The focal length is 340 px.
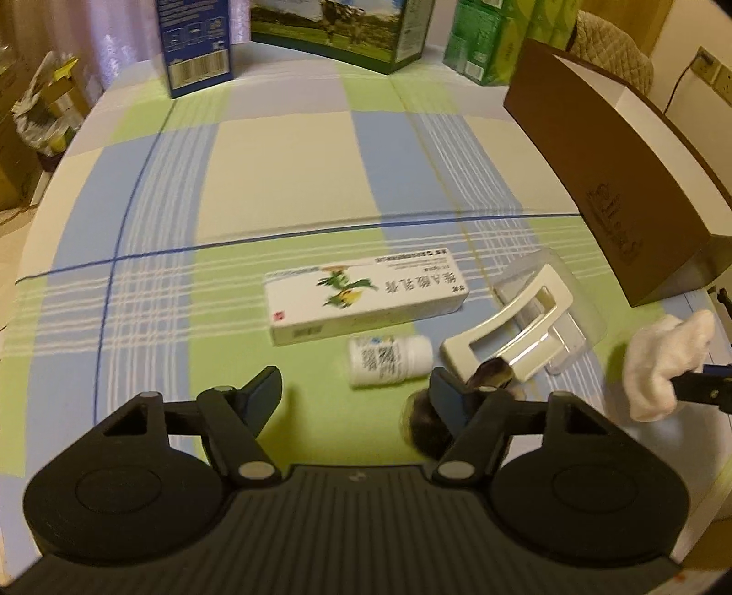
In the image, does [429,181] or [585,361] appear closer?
[585,361]

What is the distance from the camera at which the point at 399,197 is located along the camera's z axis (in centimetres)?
28.6

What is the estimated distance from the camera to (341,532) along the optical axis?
0.148 feet

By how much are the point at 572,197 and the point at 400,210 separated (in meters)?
0.220

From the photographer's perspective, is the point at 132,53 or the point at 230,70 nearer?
the point at 230,70

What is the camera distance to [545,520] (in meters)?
0.042

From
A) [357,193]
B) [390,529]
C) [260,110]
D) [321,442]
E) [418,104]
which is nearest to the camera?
[390,529]

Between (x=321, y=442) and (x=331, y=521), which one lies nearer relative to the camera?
(x=331, y=521)

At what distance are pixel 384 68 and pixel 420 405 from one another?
441 mm

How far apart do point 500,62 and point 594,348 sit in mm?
450

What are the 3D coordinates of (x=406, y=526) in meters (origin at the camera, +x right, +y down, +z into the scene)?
(0.008, 0.039, 0.046)

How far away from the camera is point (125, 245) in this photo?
0.230 metres

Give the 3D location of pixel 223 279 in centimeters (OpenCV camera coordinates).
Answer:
(-9.4, -0.7, 22.6)

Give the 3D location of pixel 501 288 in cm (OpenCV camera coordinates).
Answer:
(11.1, -0.2, 24.8)

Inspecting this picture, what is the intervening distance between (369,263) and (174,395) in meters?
0.149

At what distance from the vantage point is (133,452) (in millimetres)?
56

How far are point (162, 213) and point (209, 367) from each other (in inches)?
5.76

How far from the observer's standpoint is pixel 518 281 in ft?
0.834

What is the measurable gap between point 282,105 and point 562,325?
36.3 cm

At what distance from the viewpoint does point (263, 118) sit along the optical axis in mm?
329

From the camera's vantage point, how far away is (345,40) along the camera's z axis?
398mm

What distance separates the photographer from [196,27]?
28.1 cm

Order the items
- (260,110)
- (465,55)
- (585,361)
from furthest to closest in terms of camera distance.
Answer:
(465,55)
(260,110)
(585,361)
